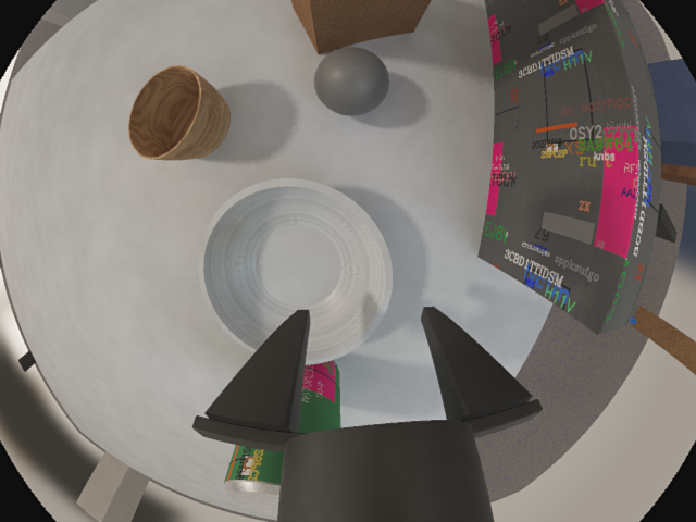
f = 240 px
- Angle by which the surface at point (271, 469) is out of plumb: 0°
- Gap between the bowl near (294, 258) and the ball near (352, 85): 4.3 centimeters
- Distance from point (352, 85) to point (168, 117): 13.3 centimeters
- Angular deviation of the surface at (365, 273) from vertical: 44°
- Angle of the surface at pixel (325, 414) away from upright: 0°
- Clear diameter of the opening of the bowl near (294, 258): 10.9 centimeters
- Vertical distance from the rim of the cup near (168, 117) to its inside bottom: 4.3 centimeters
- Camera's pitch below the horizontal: 73°
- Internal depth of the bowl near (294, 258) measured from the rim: 3.1 centimeters
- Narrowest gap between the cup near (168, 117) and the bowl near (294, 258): 4.0 centimeters
